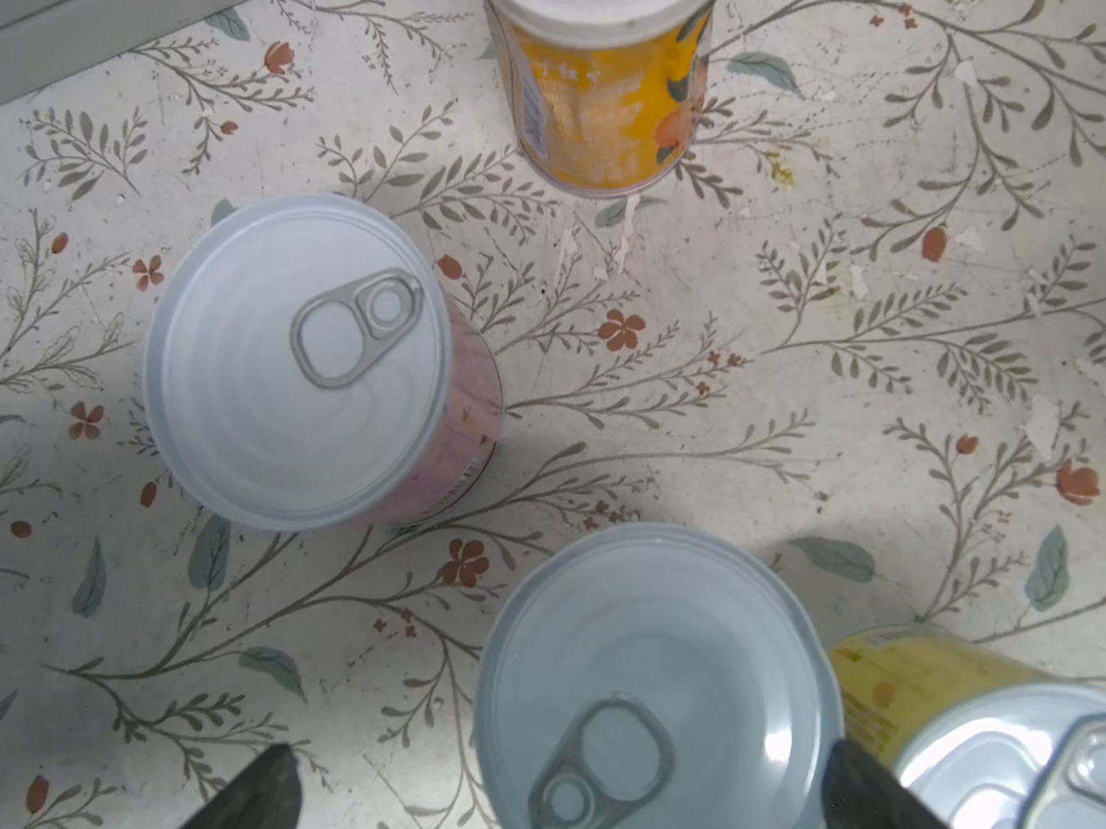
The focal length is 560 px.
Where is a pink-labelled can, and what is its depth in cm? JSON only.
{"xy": [319, 367], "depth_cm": 13.2}
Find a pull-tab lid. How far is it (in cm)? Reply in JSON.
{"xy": [659, 695], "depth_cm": 11.8}
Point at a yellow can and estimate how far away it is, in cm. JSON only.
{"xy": [597, 20], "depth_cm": 12.1}
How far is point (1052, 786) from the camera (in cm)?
10.9
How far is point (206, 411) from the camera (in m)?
0.13
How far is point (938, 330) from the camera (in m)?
0.18
